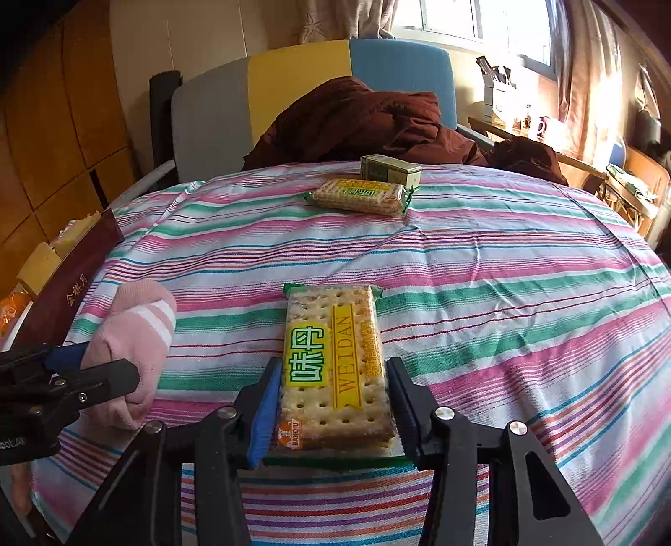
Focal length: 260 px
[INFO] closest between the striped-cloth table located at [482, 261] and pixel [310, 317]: pixel [310, 317]
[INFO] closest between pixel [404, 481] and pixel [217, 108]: pixel [404, 481]
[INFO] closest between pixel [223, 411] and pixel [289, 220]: pixel [223, 411]
